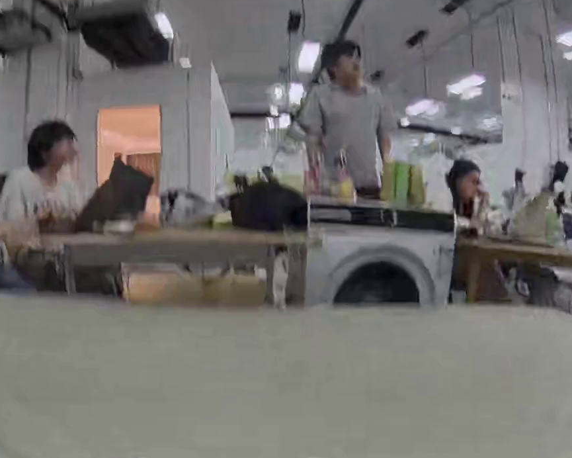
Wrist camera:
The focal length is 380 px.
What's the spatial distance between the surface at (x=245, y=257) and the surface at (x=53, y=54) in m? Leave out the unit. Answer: 5.84
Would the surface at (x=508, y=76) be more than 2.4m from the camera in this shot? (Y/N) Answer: Y.
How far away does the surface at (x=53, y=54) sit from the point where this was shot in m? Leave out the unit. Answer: 4.93
